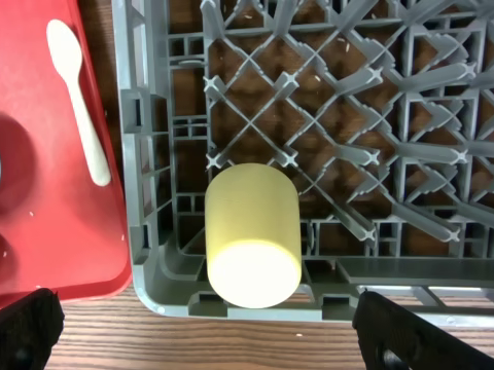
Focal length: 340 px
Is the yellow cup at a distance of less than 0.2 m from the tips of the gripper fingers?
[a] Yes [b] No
[a] Yes
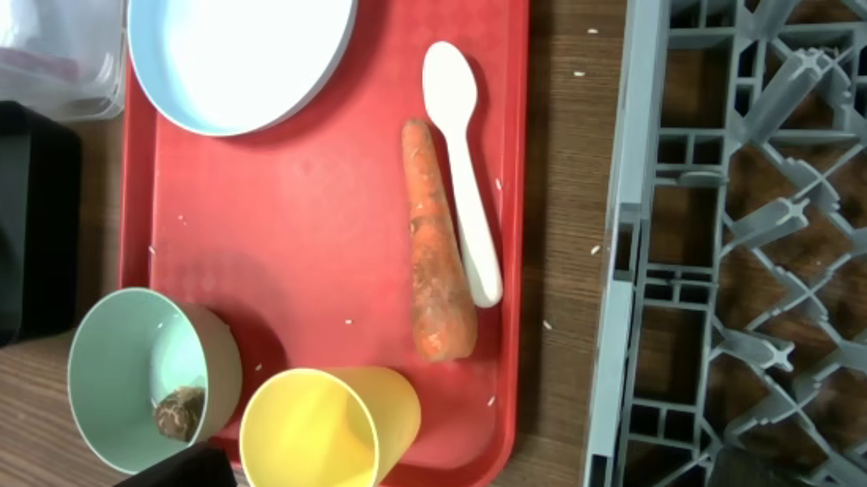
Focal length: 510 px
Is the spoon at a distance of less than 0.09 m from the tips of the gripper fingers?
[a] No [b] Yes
[a] No
